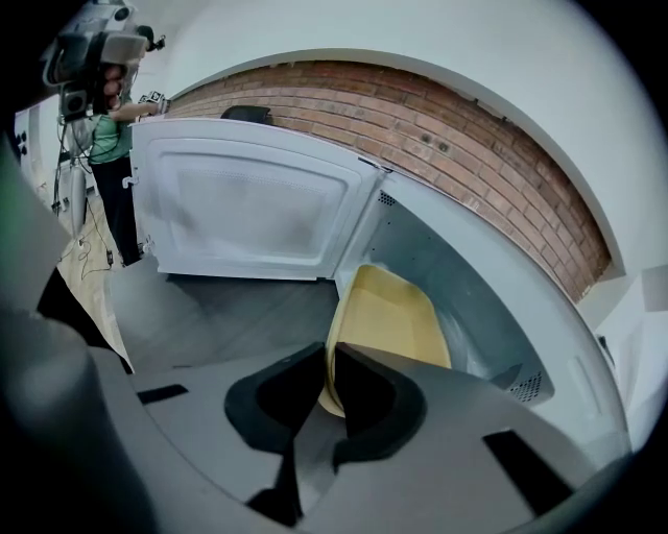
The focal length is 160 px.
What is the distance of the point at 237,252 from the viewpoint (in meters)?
0.248

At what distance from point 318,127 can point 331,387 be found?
880mm

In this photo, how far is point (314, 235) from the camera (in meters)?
0.281

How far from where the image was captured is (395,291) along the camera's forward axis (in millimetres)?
214

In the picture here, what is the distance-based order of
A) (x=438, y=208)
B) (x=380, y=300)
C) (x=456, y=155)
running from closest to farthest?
(x=438, y=208)
(x=380, y=300)
(x=456, y=155)

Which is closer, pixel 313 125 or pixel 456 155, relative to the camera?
pixel 456 155

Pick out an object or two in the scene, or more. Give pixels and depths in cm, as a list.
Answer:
- yellow container [390,319]: 19.7 cm
- open door [246,204]: 20.9 cm

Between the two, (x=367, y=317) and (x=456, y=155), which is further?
(x=456, y=155)

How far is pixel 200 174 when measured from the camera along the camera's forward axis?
156 millimetres

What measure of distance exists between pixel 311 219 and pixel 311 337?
200 millimetres

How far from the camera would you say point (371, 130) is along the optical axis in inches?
20.28

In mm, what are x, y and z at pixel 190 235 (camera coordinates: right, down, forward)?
(-235, -49, 199)

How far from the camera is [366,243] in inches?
12.31

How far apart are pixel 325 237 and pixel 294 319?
159 mm

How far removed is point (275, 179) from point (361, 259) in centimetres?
22.7

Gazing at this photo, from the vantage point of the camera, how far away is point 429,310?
0.191 m

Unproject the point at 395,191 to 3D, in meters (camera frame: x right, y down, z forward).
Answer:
(0.078, -0.098, 0.188)

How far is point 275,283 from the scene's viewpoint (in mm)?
301
